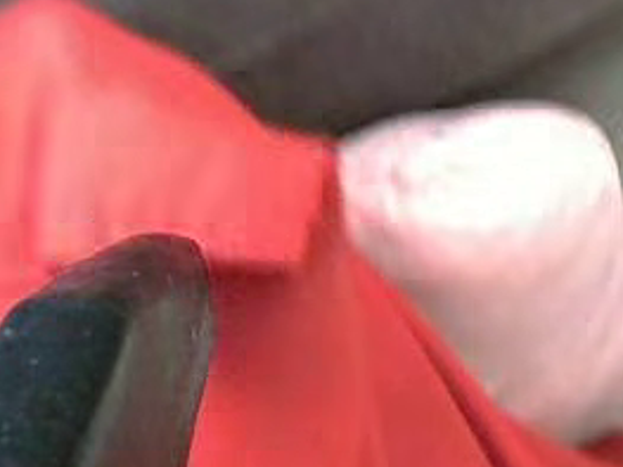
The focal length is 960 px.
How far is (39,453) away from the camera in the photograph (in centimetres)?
6.4

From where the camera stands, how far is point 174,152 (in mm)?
130

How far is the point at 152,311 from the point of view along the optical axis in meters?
0.080

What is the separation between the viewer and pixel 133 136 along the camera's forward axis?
0.134 m

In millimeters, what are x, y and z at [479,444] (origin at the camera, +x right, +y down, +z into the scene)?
(45, 56, 253)

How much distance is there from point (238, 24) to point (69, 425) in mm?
203

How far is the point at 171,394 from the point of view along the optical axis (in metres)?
0.085

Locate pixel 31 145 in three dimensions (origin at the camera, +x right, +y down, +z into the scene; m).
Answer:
(-0.040, -0.013, 0.141)

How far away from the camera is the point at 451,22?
0.967ft

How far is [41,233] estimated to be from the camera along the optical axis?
0.138 metres

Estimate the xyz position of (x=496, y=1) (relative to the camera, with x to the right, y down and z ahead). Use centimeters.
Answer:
(5.8, -7.3, 29.7)

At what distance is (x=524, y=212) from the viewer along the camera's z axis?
0.312 meters

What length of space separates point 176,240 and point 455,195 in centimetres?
22.5

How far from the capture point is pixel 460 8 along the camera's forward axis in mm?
290
